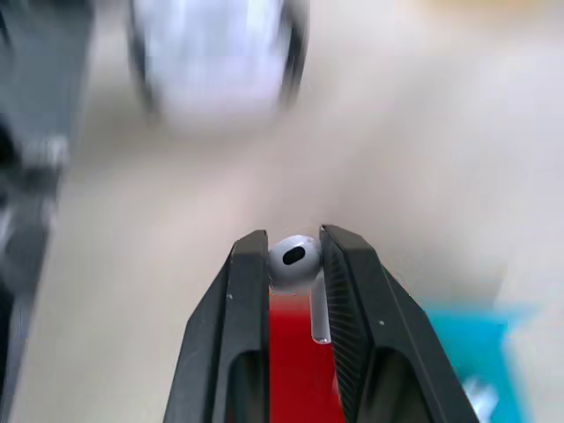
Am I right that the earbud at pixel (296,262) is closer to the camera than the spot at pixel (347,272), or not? No.
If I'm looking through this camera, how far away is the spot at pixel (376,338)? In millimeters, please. That's 60 millimeters.
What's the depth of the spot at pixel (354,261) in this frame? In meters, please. It's about 0.074 meters away.
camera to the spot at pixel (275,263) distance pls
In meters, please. Looks like 0.093 meters.
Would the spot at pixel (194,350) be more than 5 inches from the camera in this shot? No.
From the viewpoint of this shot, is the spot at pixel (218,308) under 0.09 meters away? Yes.
